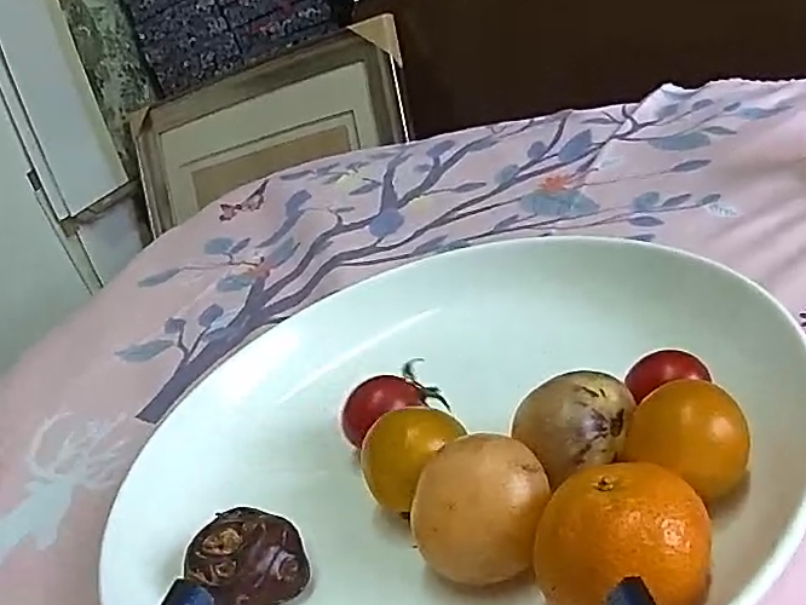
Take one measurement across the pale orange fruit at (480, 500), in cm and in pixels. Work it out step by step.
Real size ≈ 4.5 cm
Opposite edges: (458, 587), (497, 435)
Size in the image = sqrt((497 - 458)^2 + (587 - 435)^2) = 157 px
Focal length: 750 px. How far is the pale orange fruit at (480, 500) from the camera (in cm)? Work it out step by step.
Depth = focal length * real size / size in the image = 750 * 4.5 / 157 = 21.5 cm
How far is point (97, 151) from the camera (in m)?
1.484
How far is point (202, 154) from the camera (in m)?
1.431
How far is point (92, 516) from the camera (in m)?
0.339
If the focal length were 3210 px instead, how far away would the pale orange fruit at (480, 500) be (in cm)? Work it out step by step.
Depth = focal length * real size / size in the image = 3210 * 4.5 / 157 = 92.0 cm
